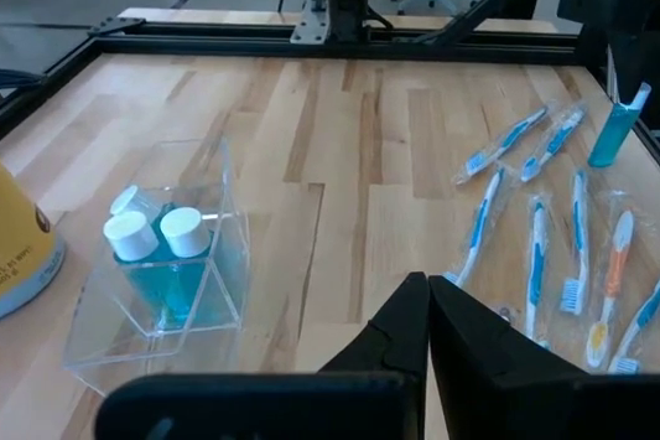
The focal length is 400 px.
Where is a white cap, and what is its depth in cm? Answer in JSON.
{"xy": [182, 224], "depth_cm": 23.1}
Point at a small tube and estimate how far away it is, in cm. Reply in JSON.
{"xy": [625, 113], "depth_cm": 39.3}
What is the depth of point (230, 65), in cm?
57.0
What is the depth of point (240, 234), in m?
0.337
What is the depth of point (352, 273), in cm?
32.5
